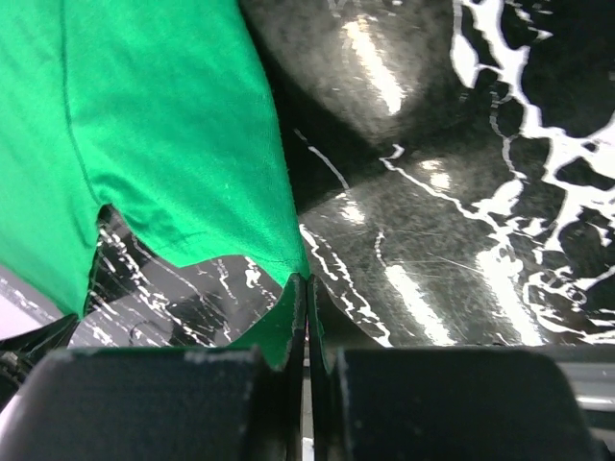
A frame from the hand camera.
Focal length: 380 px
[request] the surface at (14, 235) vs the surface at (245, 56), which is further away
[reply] The surface at (14, 235)
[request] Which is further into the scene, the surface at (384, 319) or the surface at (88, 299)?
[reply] The surface at (88, 299)
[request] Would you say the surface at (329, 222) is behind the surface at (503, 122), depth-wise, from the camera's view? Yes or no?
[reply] Yes
